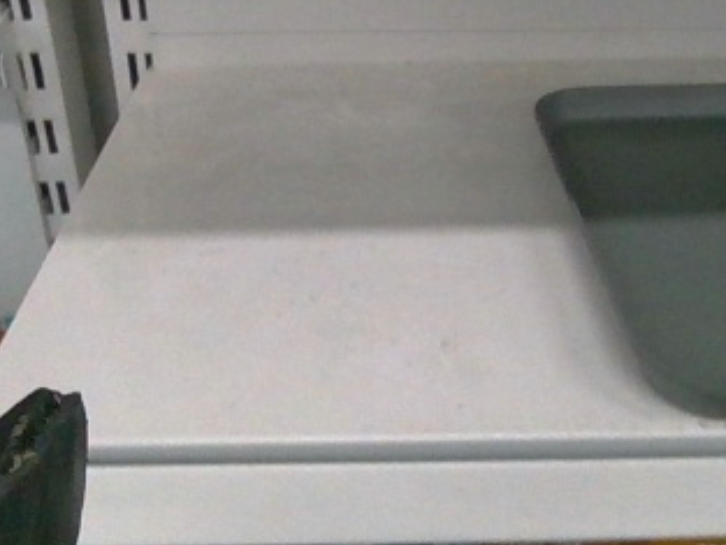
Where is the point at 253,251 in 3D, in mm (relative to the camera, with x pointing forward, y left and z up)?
(416, 49, 10)

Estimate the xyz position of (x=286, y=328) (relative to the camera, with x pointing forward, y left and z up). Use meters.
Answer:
(0.368, 0.030, -0.021)

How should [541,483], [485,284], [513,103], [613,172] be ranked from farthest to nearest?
[513,103] → [613,172] → [485,284] → [541,483]

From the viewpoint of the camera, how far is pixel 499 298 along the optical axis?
381 millimetres

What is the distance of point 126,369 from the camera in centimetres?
34.8

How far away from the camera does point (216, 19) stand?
0.588m

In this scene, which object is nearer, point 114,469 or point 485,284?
point 114,469

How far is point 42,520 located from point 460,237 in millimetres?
339

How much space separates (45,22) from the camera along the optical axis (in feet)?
1.938

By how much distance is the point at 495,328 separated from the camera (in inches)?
14.34

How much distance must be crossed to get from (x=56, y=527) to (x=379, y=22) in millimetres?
528

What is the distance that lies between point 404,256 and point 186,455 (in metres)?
0.138

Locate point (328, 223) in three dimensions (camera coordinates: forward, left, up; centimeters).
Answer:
(43.5, 1.7, 2.3)

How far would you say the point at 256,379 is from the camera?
0.342 m

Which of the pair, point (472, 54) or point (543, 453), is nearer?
point (543, 453)

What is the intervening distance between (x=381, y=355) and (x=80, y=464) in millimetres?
247

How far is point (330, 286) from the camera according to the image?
391mm

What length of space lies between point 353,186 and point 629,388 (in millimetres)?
187

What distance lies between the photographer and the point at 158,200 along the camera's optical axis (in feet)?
1.507

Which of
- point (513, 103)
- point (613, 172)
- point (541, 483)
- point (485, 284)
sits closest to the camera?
point (541, 483)

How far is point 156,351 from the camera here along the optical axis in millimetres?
357

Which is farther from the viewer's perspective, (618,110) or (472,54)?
(472,54)

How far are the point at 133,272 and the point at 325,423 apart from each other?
0.129m
